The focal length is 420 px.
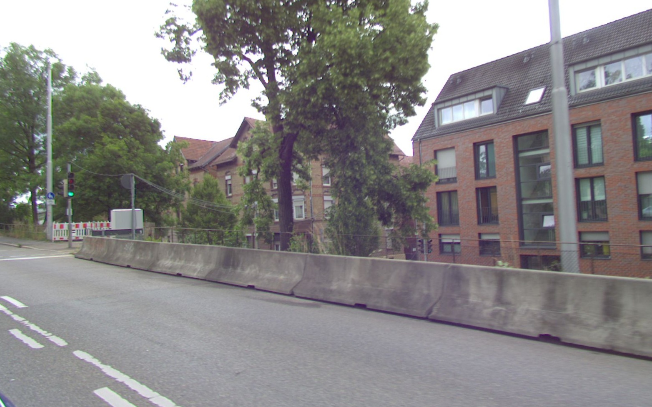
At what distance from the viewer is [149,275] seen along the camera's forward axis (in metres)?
12.0

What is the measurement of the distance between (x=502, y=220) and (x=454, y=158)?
5.06 metres

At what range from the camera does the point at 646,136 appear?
19.5 m

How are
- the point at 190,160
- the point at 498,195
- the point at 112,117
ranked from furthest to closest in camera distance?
the point at 190,160 → the point at 112,117 → the point at 498,195

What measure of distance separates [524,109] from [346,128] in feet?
55.1

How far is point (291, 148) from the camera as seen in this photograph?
13.3 meters

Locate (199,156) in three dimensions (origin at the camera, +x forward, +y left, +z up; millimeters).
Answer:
(56178, 16985, 6186)

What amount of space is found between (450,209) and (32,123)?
31709 mm

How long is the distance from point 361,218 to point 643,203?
1556 cm

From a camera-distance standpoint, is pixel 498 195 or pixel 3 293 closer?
pixel 3 293

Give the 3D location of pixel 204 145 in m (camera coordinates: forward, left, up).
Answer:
(58.36, 16.86, 7.85)

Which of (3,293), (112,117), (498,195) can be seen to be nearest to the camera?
(3,293)

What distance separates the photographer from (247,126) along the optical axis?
143 feet

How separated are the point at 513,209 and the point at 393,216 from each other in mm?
13033

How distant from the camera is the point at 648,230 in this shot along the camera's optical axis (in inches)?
763

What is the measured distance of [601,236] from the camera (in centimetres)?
2081

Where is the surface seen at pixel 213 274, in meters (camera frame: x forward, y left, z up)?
(10.19, 2.74, -1.68)

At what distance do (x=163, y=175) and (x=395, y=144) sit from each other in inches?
786

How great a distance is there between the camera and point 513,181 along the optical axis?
2390 cm

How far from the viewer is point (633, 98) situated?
19.4 metres

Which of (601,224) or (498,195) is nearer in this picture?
(601,224)

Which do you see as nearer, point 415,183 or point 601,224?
point 415,183

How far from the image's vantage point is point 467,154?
2600cm
